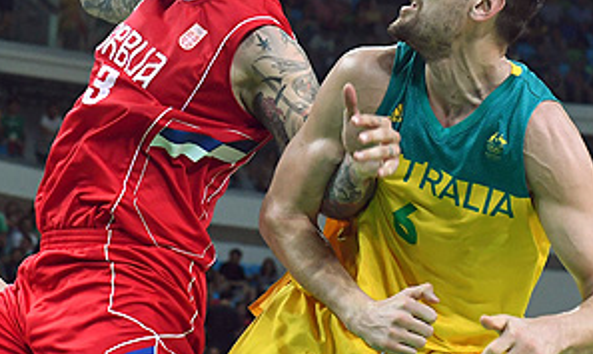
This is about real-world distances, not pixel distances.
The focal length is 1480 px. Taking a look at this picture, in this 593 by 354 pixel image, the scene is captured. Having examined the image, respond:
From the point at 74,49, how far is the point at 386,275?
50.9 feet

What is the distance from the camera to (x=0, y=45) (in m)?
19.8

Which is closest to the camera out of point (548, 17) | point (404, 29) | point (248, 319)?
point (404, 29)

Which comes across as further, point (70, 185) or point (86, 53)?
point (86, 53)

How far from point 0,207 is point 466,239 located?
15.5 metres

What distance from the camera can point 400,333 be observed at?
3.72 metres

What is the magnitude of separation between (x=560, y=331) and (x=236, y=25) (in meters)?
1.40

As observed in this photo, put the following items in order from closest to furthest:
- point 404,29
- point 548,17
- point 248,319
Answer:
point 404,29 → point 248,319 → point 548,17

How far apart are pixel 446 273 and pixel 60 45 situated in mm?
15652

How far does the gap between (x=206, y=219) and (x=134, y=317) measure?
0.50 metres

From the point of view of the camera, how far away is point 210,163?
4431 millimetres

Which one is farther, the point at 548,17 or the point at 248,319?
the point at 548,17

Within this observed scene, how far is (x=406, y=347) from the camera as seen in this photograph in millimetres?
3725

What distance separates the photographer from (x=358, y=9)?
2280cm

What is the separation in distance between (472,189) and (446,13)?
0.49 m

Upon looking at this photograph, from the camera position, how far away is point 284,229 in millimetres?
4115

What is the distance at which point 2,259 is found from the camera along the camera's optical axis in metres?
16.2

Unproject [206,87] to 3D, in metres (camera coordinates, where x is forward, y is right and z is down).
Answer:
(4.36, -0.26, -0.26)

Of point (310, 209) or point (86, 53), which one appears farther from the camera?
point (86, 53)

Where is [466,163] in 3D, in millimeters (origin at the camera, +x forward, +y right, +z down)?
(4076, 467, -38)

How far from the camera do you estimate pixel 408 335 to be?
3.71 m

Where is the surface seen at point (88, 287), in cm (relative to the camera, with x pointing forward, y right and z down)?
(419, -58, 31)

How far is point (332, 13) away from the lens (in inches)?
886
